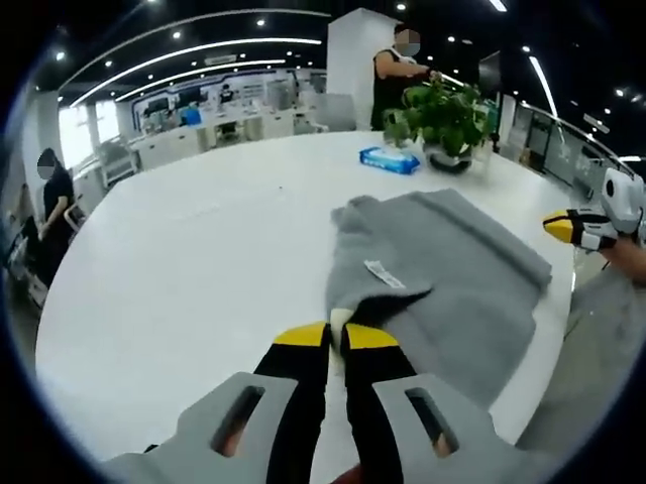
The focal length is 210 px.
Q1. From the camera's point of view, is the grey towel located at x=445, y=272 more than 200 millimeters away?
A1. Yes.

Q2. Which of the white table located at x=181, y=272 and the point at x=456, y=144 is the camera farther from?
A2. point at x=456, y=144

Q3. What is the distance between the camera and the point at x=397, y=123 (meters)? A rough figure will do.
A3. 0.59

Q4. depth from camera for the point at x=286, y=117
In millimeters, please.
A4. 2356

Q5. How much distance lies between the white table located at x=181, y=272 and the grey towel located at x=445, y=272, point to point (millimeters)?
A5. 360

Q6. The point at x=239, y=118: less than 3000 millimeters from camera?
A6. Yes.

